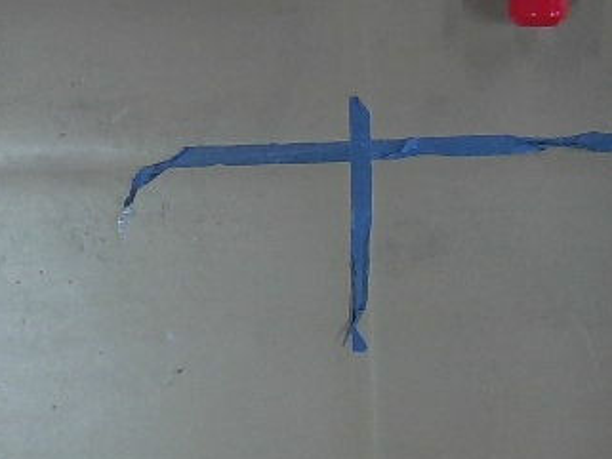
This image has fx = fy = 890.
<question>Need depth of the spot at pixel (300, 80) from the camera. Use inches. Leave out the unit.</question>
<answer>17.1</answer>
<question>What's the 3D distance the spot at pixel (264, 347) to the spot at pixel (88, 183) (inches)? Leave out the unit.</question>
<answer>4.8</answer>
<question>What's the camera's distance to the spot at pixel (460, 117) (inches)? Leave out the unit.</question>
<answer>17.3</answer>
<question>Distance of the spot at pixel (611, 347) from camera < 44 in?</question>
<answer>yep</answer>
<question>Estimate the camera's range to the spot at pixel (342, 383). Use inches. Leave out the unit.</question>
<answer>18.1</answer>
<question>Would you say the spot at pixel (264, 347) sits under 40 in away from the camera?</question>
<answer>yep</answer>
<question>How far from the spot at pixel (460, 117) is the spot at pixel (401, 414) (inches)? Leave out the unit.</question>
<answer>6.1</answer>
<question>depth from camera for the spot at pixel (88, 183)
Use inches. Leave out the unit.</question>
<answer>17.2</answer>
